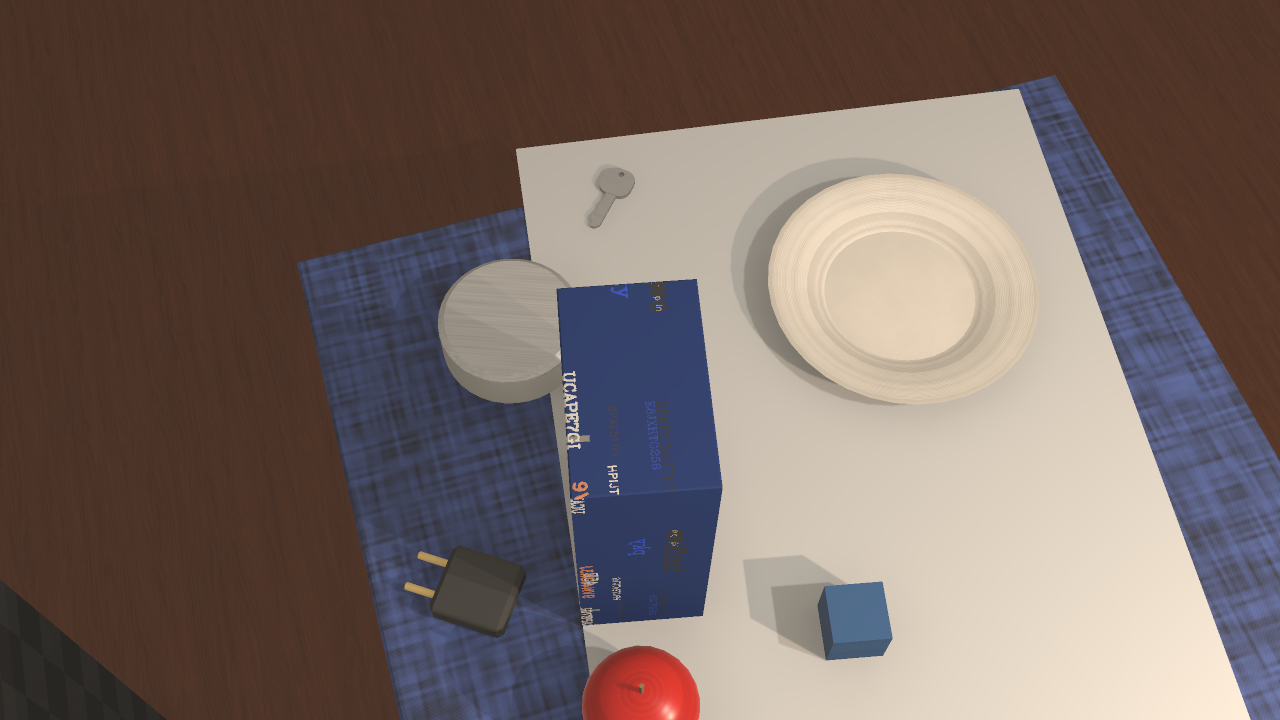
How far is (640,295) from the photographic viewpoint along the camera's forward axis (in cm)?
64.7

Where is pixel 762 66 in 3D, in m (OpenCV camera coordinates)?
(0.181, -0.434, 2.026)

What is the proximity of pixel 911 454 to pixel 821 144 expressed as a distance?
230mm

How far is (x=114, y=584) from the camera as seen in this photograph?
5.368ft

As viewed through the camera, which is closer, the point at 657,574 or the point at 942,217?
the point at 657,574

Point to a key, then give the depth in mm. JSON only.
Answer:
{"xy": [612, 191], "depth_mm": 892}

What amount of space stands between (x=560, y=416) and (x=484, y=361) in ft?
0.192

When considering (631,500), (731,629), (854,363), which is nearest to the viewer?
(631,500)

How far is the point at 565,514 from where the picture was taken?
2.589 feet

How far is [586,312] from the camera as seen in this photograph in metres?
0.643

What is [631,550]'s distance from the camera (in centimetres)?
66.0

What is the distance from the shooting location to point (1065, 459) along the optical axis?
0.807m

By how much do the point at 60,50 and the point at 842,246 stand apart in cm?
157.0

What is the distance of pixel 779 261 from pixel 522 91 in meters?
1.221

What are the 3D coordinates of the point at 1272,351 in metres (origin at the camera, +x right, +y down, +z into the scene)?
(0.831, -0.011, 1.802)

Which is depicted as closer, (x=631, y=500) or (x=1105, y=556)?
(x=631, y=500)

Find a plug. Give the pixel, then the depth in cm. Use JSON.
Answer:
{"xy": [474, 590], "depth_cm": 75.1}

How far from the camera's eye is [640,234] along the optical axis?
88.0 cm

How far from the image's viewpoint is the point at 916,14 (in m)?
2.077
